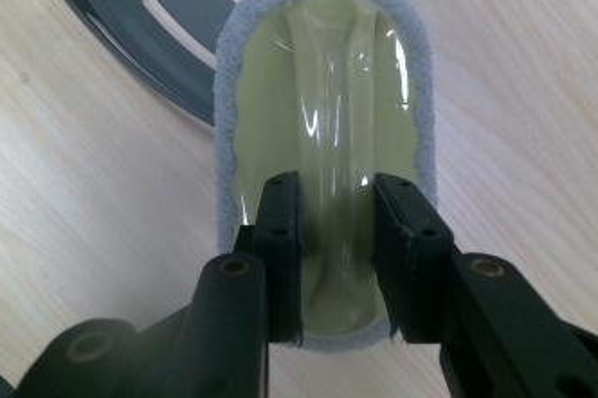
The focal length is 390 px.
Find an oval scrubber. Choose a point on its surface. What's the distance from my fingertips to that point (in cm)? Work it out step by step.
Where the fingertips would meet: at (332, 204), depth ~ 11.2 cm
Oval scrubber: at (325, 87), depth ~ 10.0 cm
Forward = object depth - fingertip depth = 10.0 - 11.2 = -1.2 cm
Right of the fingertips ~ -0.3 cm
Down from the fingertips ~ -3.1 cm
Distance = sqrt(forward**2 + right**2 + down**2) = sqrt((-1.2)**2 + (-0.3)**2 + (-3.1)**2) = 3.3 cm
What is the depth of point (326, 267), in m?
0.105
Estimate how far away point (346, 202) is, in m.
0.103
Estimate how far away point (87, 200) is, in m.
0.250
